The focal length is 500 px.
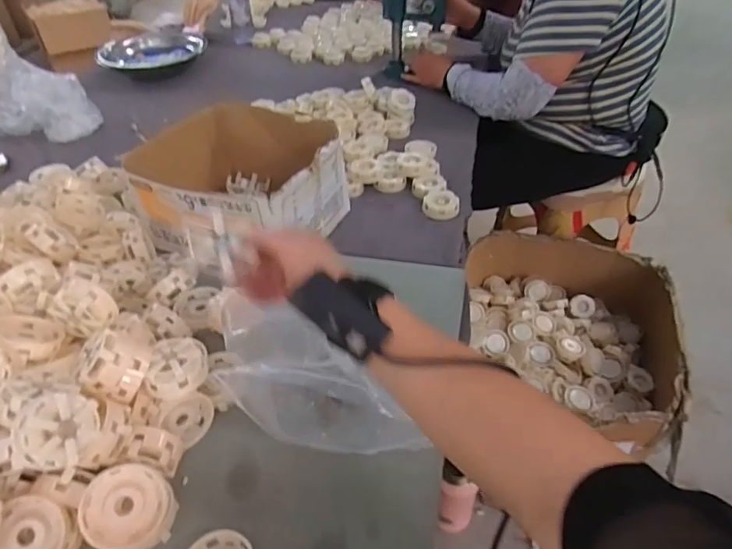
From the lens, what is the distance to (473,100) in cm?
116.6

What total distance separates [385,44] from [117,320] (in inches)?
50.03

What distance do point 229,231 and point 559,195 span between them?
1.105 metres

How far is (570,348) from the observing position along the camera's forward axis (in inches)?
44.30

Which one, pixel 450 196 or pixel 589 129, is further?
pixel 589 129

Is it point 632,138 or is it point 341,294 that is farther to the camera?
point 632,138

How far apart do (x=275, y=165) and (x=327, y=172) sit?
0.190 meters

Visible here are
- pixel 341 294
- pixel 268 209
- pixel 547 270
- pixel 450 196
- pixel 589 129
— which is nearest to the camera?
pixel 341 294

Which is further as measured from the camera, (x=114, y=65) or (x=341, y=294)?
(x=114, y=65)

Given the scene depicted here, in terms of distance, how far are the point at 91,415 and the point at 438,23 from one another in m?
1.200

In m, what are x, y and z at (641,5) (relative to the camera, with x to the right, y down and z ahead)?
(0.546, -0.533, 0.981)

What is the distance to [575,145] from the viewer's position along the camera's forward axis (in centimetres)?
114.8

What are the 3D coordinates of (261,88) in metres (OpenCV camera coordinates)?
(-0.322, -0.573, 1.529)

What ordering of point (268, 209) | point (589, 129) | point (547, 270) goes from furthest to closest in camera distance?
point (547, 270), point (589, 129), point (268, 209)

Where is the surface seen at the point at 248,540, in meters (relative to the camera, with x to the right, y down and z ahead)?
(-0.114, 0.256, 0.479)

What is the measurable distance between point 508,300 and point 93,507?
1.054 metres

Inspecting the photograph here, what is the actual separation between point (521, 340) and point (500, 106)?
21.29 inches

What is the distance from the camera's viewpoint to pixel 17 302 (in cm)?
57.5

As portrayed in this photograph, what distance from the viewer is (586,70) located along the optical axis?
108.0cm

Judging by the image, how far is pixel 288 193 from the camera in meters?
0.668

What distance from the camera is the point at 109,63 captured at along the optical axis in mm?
1417

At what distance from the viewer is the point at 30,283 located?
1.904ft

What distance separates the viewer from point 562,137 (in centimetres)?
116.5
